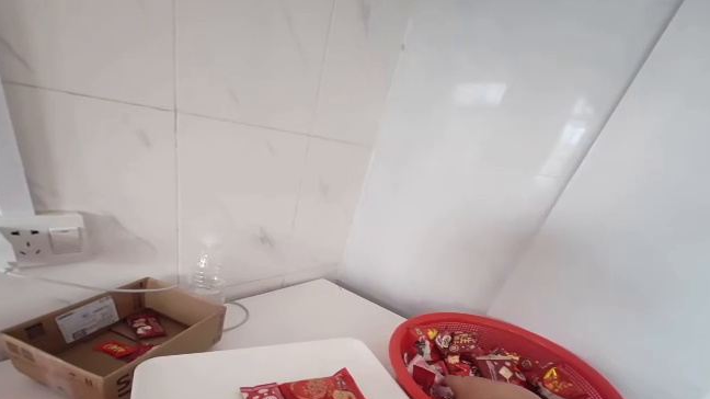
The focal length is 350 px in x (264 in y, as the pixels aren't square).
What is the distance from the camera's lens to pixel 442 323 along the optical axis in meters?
0.567

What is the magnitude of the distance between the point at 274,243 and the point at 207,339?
320 mm

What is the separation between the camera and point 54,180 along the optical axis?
44.3cm

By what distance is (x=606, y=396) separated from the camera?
430mm

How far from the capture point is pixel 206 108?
22.21 inches

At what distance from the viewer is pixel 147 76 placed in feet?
1.614

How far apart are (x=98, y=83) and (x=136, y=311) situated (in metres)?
0.421

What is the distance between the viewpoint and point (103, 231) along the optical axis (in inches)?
19.28

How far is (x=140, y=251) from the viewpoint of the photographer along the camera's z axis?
1.771 feet

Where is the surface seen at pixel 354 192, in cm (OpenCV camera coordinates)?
(-0.3, -1.6, 88.3)

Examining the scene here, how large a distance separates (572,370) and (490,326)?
0.486 ft

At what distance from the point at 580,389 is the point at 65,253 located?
2.552 feet

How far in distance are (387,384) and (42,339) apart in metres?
0.454

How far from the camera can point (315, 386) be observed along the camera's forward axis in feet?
1.101

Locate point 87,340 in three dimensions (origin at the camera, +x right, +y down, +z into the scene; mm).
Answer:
(-404, 273, 459)

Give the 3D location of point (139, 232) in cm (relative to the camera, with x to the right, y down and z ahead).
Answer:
(-33.2, 6.8, 53.0)

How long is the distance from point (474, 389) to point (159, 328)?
488mm

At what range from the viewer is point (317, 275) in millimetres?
877
